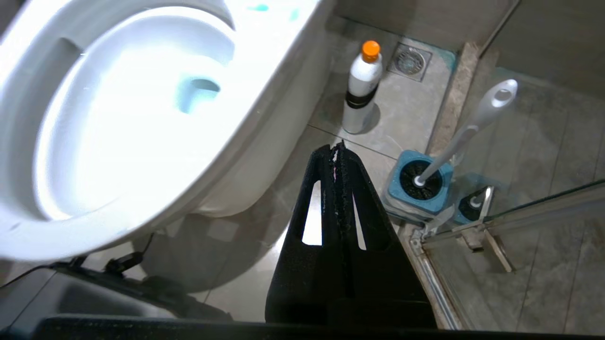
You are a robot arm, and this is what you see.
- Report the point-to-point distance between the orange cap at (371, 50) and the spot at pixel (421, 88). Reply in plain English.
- About 33.5 centimetres apart.
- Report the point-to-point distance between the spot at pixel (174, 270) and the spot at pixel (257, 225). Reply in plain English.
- About 21.7 centimetres apart.
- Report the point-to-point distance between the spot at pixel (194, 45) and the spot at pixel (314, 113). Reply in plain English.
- About 36.2 centimetres apart.
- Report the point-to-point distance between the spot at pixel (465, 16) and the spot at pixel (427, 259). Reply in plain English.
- About 58.6 centimetres apart.
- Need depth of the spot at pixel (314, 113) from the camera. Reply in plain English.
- About 82.1 centimetres.
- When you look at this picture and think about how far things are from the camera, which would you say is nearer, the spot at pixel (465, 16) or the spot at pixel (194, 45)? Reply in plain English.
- The spot at pixel (194, 45), it seems.
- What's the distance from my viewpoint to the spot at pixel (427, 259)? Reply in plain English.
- About 64.3 centimetres.
